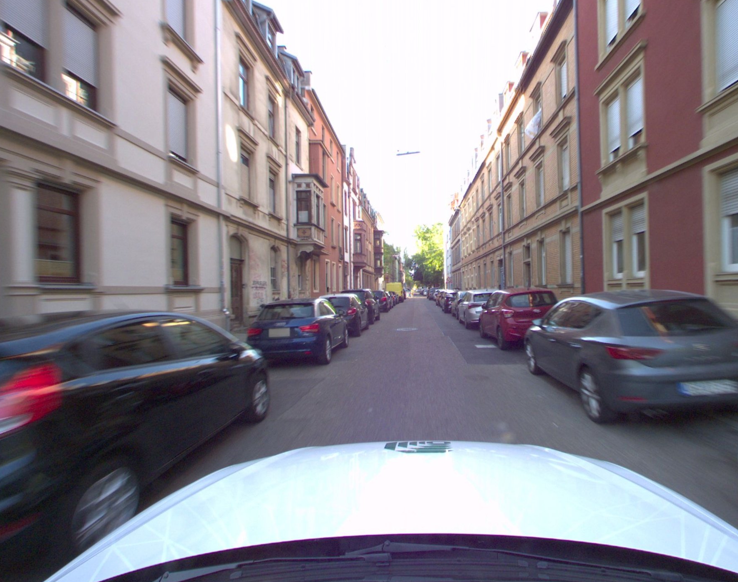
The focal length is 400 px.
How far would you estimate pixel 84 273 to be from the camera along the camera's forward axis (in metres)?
8.44

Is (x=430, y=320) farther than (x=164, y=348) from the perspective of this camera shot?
Yes

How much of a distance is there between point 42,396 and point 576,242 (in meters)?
14.8

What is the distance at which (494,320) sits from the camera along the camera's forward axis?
10.2 meters

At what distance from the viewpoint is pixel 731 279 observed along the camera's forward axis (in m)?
6.75

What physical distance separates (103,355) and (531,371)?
632cm

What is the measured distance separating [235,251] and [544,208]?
12.9 m

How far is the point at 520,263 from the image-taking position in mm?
21605

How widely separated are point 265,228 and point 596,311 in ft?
47.4

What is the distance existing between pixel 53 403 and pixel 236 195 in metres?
13.3

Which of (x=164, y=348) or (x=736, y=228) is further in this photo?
(x=736, y=228)

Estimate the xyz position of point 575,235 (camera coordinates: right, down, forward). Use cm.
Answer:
(749, -197, 1382)

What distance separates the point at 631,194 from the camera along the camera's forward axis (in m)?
10.1

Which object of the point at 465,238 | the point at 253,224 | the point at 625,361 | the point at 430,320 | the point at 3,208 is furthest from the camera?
the point at 465,238

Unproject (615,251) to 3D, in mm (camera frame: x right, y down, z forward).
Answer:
(7469, -1191, 11463)

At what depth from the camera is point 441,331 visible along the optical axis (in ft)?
45.4

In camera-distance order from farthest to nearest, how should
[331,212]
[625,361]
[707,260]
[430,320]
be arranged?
[331,212]
[430,320]
[707,260]
[625,361]

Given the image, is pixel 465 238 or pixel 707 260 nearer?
pixel 707 260

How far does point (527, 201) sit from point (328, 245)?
12773mm

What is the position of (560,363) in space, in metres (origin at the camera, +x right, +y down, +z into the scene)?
(2.64, 0.99, 5.29)

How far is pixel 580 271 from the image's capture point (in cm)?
1341

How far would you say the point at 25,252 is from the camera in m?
7.12

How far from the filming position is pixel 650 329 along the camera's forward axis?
12.7 ft
